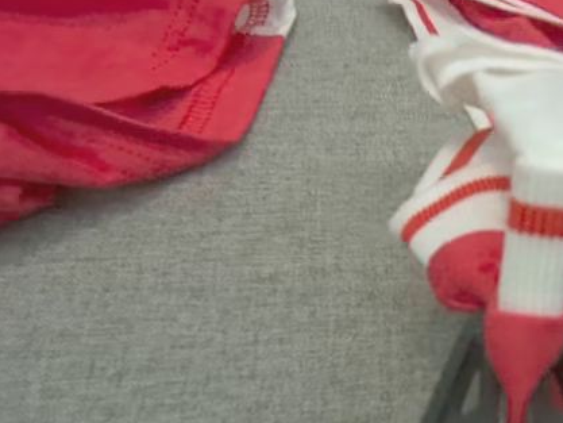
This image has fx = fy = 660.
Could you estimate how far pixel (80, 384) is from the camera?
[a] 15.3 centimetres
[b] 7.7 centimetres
[a]

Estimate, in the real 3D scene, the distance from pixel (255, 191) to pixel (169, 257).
2.8 centimetres.

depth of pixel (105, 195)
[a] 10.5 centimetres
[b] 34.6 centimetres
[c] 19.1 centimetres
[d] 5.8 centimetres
[c]

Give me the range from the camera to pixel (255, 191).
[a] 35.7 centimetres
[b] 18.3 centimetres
[b]

